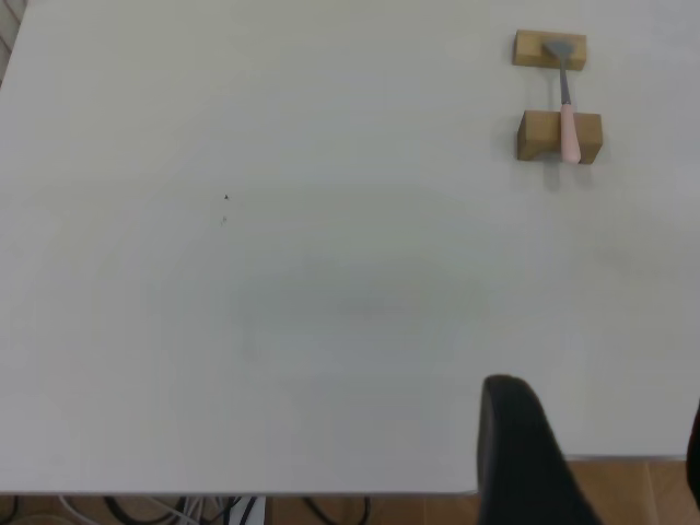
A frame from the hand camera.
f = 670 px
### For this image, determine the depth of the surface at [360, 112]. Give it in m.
0.588 meters

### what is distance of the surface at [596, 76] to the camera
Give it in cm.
60.1 centimeters

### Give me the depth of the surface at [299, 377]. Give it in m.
0.484 meters

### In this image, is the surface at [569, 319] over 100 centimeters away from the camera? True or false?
false

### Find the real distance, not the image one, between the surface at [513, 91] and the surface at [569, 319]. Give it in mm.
218 millimeters

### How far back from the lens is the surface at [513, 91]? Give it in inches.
23.4 inches

